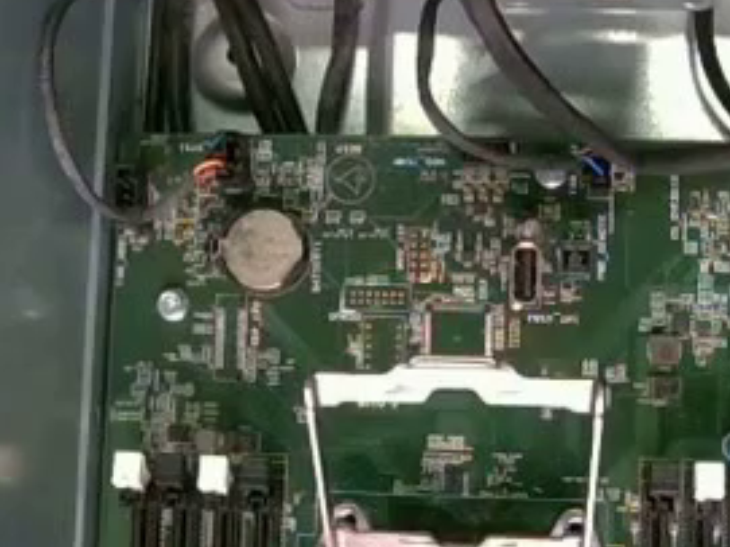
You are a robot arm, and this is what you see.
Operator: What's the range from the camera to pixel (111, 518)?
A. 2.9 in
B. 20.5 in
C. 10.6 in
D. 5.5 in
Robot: C
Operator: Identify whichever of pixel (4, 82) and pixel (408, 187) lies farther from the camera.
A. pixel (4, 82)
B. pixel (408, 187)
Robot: B
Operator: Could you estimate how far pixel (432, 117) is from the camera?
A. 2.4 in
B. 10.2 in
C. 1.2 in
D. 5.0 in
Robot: B
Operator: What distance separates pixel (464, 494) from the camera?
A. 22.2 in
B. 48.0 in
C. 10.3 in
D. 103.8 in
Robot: C
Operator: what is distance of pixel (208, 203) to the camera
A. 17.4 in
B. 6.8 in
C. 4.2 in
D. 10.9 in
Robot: D
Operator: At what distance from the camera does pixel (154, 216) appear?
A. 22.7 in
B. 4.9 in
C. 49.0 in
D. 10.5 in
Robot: D
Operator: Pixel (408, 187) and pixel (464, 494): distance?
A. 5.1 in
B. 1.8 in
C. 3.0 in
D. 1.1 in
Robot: C
